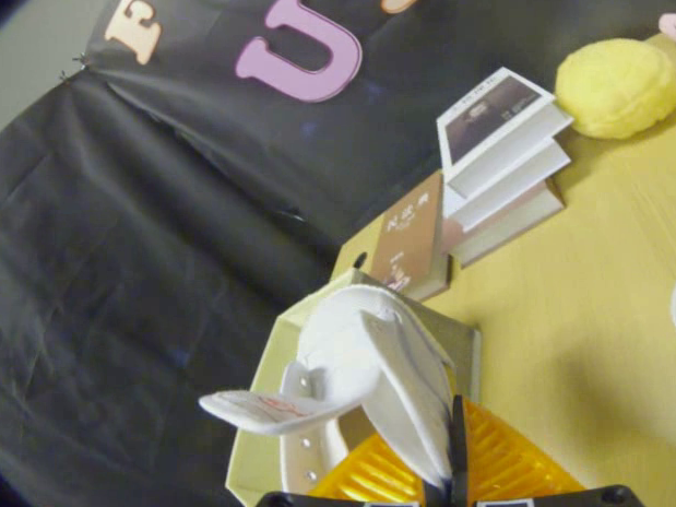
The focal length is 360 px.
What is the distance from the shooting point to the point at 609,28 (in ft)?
1.363

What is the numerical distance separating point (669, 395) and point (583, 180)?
0.306 metres

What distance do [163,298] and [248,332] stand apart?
26.0cm

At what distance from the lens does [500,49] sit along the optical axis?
1.905 ft

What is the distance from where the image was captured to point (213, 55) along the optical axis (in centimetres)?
80.0

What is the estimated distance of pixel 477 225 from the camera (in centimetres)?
42.4

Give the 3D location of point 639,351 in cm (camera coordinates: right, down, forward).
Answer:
(22.3, 8.8, 19.1)

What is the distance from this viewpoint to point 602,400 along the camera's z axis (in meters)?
0.197

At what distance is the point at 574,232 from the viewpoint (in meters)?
0.321

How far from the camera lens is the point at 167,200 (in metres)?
0.995

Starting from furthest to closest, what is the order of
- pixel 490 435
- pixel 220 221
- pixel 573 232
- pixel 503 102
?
pixel 220 221, pixel 503 102, pixel 573 232, pixel 490 435

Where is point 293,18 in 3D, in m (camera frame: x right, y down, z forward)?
(-0.162, -0.621, 0.666)

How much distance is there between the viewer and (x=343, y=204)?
1.087 m

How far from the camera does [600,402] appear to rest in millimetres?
198

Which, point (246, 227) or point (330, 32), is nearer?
point (330, 32)

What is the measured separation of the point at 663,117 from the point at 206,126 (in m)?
1.106

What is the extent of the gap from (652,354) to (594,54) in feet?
1.280

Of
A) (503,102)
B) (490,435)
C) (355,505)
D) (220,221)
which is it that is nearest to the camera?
(355,505)

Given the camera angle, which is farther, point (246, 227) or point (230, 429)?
point (246, 227)

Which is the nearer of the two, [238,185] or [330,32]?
[330,32]

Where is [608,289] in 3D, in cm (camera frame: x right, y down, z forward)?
(23.6, 3.6, 24.9)

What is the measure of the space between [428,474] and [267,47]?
0.965m

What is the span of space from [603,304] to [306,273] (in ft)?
2.926
